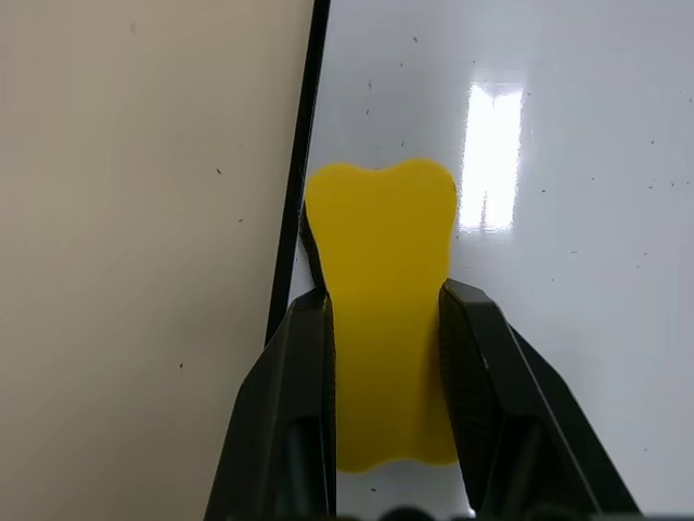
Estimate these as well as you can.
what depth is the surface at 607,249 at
approx. 11.0 centimeters
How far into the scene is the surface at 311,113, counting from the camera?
approx. 10.7 centimeters
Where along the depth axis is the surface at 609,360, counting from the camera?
approx. 10.8 centimeters
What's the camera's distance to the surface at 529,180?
approx. 11.1 centimeters
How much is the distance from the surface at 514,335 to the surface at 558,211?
approx. 5.3 centimeters
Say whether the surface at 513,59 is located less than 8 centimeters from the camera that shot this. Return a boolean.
false
